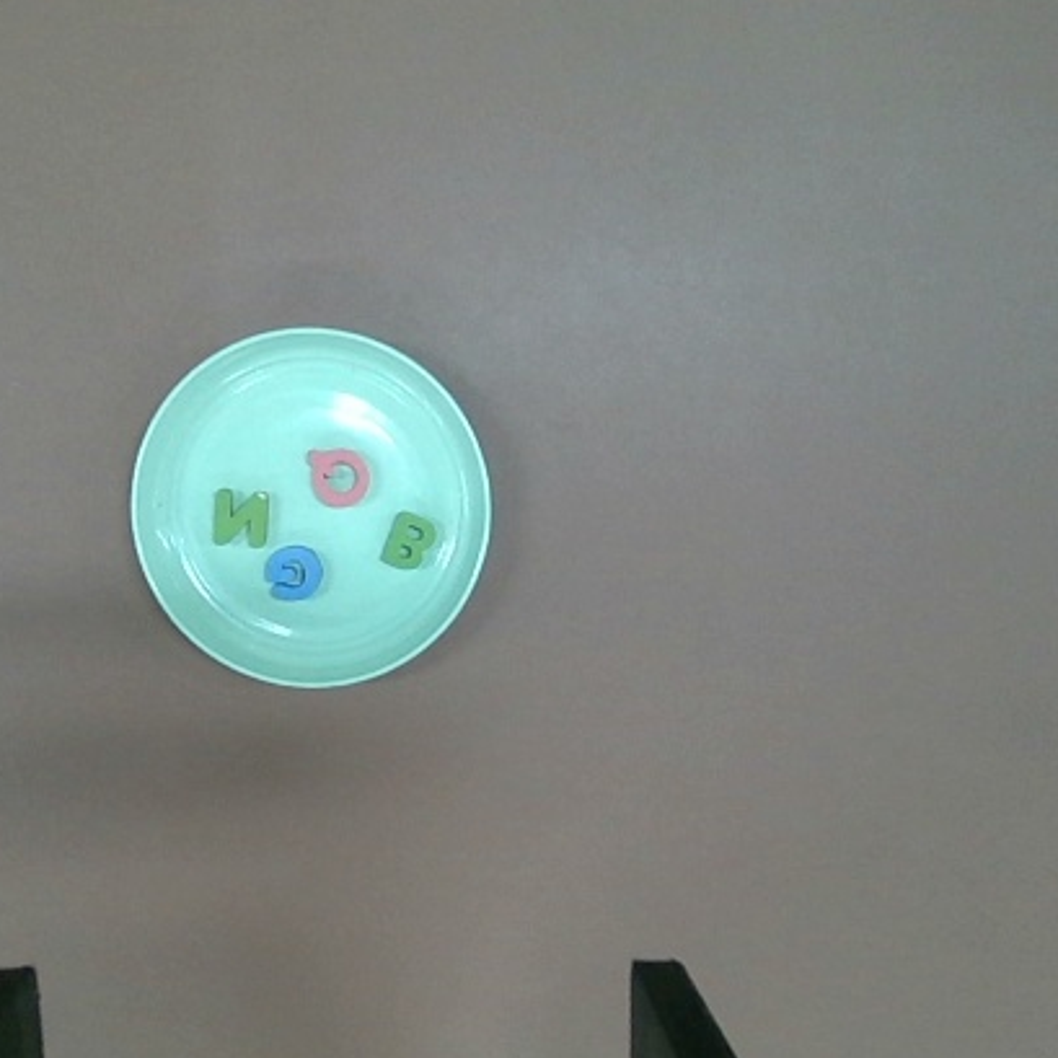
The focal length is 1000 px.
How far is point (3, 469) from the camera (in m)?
0.574
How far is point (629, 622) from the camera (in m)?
0.586
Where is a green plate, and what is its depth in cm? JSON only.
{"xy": [190, 575], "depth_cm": 57.1}
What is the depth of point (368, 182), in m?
0.543
